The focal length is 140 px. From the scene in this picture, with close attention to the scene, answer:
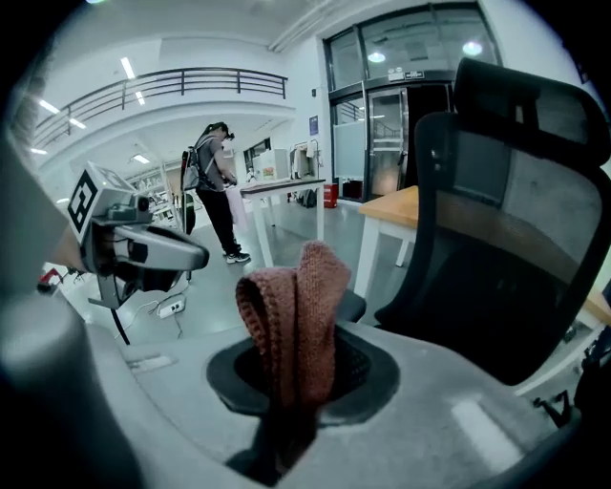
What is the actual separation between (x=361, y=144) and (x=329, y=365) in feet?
11.067

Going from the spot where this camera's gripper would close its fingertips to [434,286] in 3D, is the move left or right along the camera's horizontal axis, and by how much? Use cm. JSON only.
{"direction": "right", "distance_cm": 26.8}

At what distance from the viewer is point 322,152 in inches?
111.95

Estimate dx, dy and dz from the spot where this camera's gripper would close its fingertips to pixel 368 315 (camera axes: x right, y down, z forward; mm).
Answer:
(403, 394, 746)

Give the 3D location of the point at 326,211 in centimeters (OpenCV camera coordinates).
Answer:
(38.8, -71.6, 288.9)

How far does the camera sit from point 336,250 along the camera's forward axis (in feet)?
5.184

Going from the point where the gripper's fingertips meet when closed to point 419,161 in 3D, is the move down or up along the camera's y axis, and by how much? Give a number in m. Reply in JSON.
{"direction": "up", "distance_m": 0.225}

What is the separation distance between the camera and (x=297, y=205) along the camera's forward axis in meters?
3.415

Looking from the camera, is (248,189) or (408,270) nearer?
(408,270)

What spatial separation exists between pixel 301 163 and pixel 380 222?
10.650 feet

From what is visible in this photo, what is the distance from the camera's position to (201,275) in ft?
4.385

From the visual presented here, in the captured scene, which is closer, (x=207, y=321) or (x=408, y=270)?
(x=408, y=270)

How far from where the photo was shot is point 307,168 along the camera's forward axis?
3173 millimetres

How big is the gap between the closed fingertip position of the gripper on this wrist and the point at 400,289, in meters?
0.285

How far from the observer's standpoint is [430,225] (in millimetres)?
233

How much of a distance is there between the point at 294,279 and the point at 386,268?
1.375 meters

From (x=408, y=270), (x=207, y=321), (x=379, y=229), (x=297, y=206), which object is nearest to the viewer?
(x=408, y=270)

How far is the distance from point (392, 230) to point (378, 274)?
944 mm

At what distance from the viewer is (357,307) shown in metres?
0.192

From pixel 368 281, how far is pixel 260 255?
134.4cm

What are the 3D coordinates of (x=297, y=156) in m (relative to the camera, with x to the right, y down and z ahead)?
(-0.214, -2.031, 2.945)

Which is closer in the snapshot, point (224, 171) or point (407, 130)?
point (224, 171)

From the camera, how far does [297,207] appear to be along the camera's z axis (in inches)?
129.11

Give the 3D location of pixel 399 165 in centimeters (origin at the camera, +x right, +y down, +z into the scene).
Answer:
(165.8, -145.4, 214.9)

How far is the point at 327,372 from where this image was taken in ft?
0.247

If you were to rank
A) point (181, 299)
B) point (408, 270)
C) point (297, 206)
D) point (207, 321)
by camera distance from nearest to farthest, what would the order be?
1. point (408, 270)
2. point (207, 321)
3. point (181, 299)
4. point (297, 206)

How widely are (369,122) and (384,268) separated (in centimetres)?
276.6
